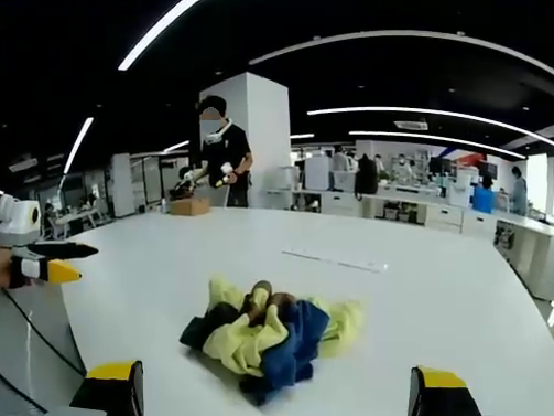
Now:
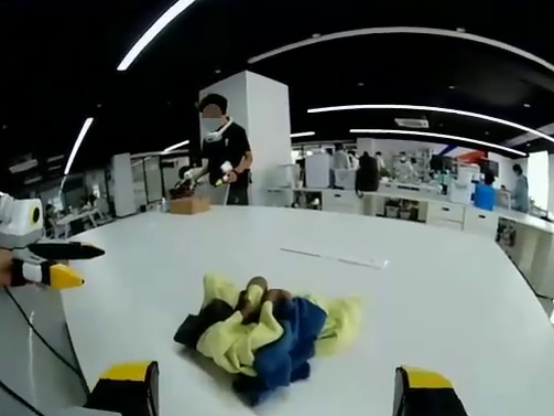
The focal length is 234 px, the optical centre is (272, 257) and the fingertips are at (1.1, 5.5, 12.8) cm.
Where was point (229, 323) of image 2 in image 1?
[236, 326]
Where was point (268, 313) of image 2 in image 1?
[273, 316]
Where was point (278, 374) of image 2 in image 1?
[283, 375]
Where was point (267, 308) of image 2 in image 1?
[272, 311]
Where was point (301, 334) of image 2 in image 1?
[305, 336]
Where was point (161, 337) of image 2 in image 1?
[165, 338]
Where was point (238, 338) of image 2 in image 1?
[245, 340]
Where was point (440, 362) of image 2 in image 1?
[443, 363]
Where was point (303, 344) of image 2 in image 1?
[307, 346]
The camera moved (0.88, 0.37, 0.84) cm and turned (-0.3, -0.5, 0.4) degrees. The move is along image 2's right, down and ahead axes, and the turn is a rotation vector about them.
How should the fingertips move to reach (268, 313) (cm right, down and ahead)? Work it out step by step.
Same point in image 1: (273, 316)
Lens distortion: small
With the camera's turn undone = (273, 316) rotated by (0.3, 0.5, -0.4) degrees = (275, 315)
Parallax in x = 275 - 268 = 7 px, too small to triangulate
Estimated depth: about 26.0 cm
Right of the camera = (x - centre x) * depth / focal length = (268 - 272) * 26.0 / 234 = -0.4 cm
Down from the camera = (y - centre y) * depth / focal length = (313 - 257) * 26.0 / 234 = 6.2 cm
From the fingertips = (right, down, depth) - fingertips = (-0.4, 6.2, 26.0) - (1.1, 5.5, 12.8) = (-1.5, 0.7, 13.2) cm
Between the fingers? no
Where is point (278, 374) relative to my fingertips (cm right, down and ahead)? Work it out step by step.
Same point in image 1: (283, 375)
Lens distortion: too large to triangulate
Estimated depth: about 22.2 cm
Right of the camera: about 0.6 cm
Down from the camera: about 12.1 cm
From the fingertips = (right, down, depth) - fingertips = (0.6, 12.1, 22.2) - (1.1, 5.5, 12.8) = (-0.5, 6.6, 9.4) cm
Between the fingers? no
